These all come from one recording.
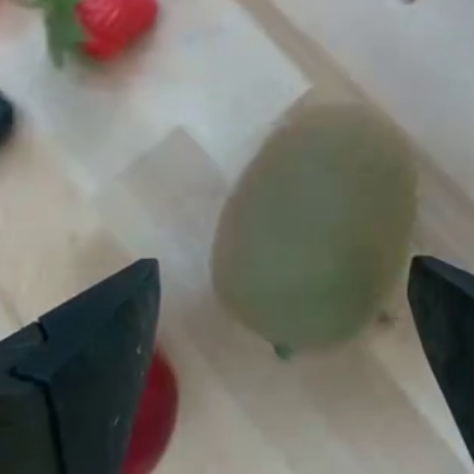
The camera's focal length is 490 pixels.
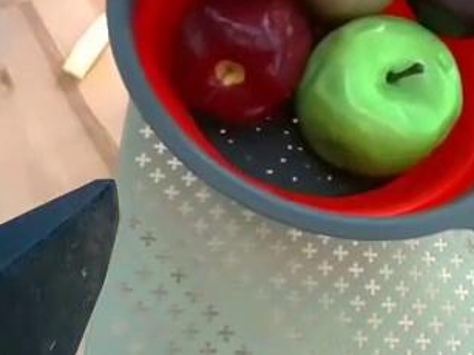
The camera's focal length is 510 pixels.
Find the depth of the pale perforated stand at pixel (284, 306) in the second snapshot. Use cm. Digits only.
24
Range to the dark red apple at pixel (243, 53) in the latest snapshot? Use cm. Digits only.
22
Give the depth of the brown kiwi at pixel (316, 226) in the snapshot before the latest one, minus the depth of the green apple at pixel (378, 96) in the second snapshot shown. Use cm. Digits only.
-6
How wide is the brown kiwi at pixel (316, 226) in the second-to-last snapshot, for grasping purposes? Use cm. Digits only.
6
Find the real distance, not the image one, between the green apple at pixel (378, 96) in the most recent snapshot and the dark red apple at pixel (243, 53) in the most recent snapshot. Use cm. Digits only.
6
